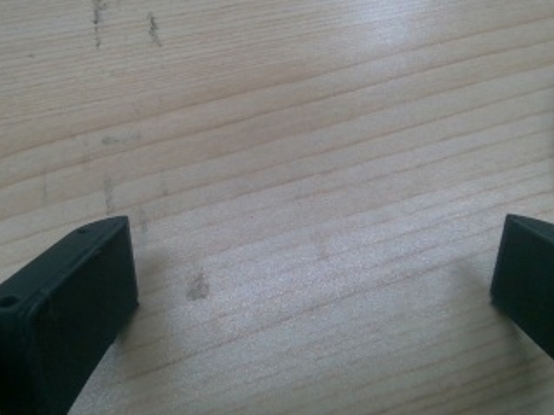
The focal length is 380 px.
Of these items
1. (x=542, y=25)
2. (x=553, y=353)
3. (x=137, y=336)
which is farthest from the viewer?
(x=542, y=25)

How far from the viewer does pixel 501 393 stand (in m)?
0.092

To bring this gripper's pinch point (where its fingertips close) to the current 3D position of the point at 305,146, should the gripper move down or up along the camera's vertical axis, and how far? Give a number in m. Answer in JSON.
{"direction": "up", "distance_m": 0.027}

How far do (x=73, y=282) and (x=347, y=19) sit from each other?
13.2 centimetres

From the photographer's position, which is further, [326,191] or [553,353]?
[326,191]

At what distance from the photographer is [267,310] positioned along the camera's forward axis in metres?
0.100

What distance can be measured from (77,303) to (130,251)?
2.1cm

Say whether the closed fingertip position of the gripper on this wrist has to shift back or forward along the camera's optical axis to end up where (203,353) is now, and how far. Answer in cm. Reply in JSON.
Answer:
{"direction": "back", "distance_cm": 1.7}

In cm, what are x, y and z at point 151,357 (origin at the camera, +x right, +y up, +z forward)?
(-3.2, -3.9, 9.6)

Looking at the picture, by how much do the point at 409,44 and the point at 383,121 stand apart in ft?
0.124

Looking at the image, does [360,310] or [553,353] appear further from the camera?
[360,310]

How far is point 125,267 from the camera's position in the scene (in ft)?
0.272

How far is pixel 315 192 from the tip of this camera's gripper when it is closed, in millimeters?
13

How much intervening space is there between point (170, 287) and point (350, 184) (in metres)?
0.061

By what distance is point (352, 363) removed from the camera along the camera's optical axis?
0.095 meters

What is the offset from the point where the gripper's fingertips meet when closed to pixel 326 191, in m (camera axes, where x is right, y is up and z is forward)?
(0.007, 0.013, 0.001)

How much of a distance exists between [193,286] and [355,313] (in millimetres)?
45

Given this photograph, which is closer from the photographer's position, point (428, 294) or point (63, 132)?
point (428, 294)

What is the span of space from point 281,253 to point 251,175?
0.086ft

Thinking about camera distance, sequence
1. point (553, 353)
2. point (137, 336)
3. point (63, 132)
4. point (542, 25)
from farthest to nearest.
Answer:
point (542, 25) > point (63, 132) > point (137, 336) > point (553, 353)

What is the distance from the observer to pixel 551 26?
14.2cm

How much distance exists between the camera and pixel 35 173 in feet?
0.381

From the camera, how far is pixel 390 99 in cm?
12.8

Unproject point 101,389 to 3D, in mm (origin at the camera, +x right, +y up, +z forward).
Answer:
(-44, -46, 93)

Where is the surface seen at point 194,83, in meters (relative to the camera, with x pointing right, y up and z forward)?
(-0.029, 0.043, 0.131)

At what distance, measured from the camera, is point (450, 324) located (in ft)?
0.323

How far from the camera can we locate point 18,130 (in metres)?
0.122
